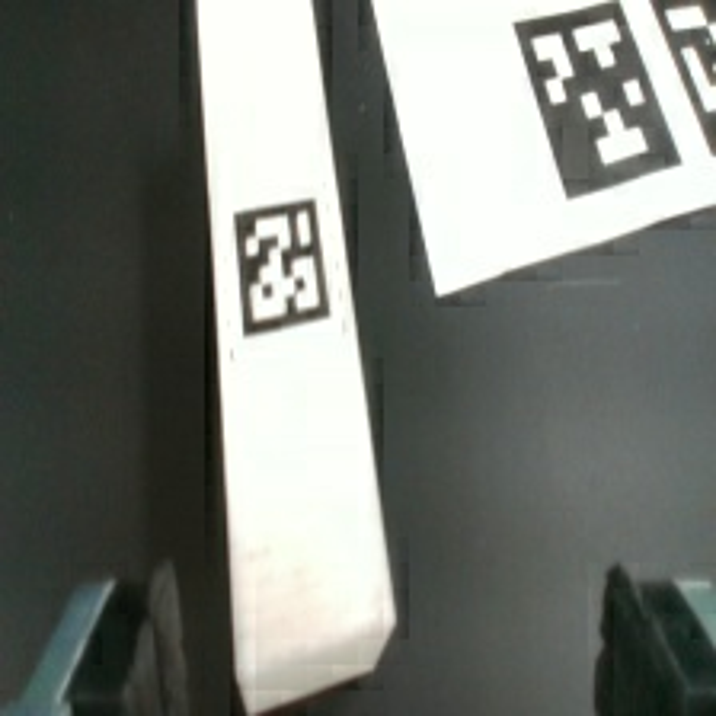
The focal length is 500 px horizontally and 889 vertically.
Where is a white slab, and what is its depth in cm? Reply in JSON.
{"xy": [311, 596], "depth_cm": 9.7}
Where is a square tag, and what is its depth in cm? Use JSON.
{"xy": [605, 126], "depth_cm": 18.6}
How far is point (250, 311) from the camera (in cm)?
11.3
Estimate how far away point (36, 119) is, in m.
0.158
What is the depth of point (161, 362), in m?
0.140
